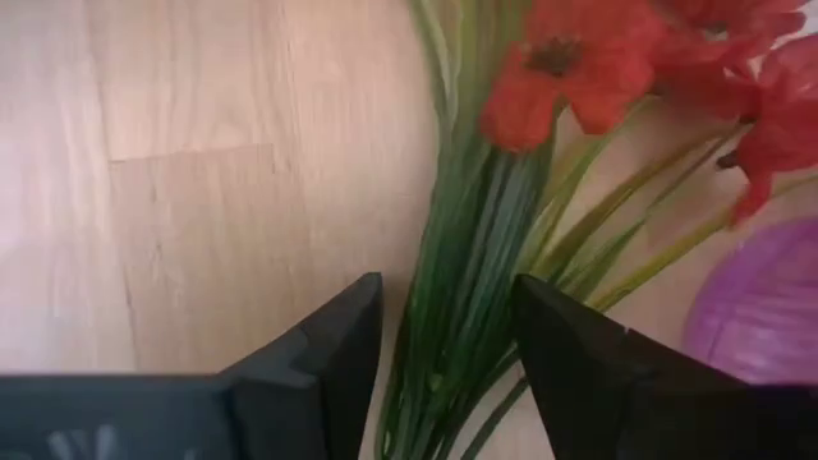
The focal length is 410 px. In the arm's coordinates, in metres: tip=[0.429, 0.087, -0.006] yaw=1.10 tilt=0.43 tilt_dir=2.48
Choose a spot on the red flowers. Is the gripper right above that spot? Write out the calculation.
Red flowers: pixel (486, 256)
Where the gripper would land: (447, 298)
Error right in the image ≈ 0.009 m
Error up in the image ≈ 0.011 m
Image right, in the arm's axes = (cos(yaw), sin(yaw)) = (cos(1.10), sin(1.10)) = (0.454, 0.891)
Image up, in the arm's axes = (-sin(yaw), cos(yaw)) = (-0.891, 0.454)
Move = error right * image right + error up * image up = 0.009 * (0.454, 0.891) + 0.011 * (-0.891, 0.454) = (-0.006, 0.013) m
New position = tip + move = (0.429, 0.087) + (-0.006, 0.013) = (0.423, 0.100) m
Distance to move = sqrt((-0.006)^2 + 0.013^2) = 0.014 m
Lined up (within 0.02 m)? 0.014 < 0.02, so yes
